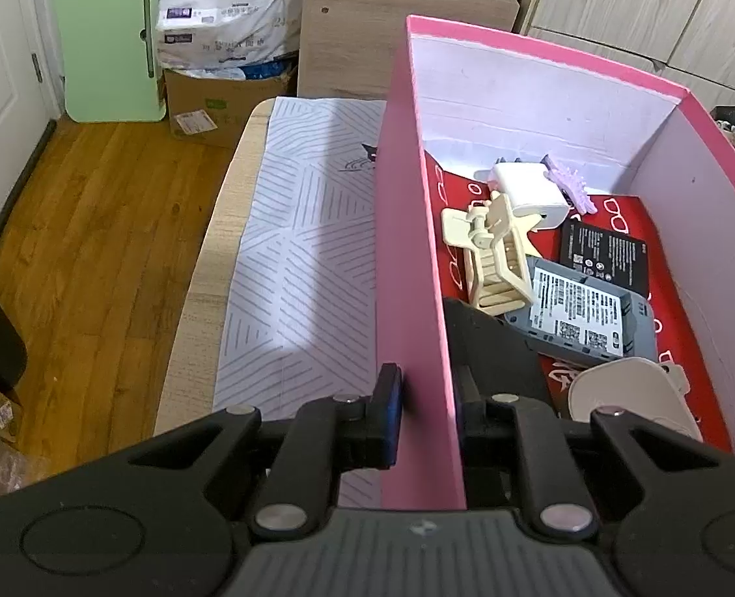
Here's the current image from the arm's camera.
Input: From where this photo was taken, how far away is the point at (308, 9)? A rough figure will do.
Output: roughly 34 inches
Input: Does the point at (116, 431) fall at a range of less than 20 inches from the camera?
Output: nope
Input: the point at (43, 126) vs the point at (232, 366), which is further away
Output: the point at (43, 126)
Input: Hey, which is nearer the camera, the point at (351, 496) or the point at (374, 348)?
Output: the point at (351, 496)
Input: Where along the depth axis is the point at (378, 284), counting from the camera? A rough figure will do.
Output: roughly 10 inches
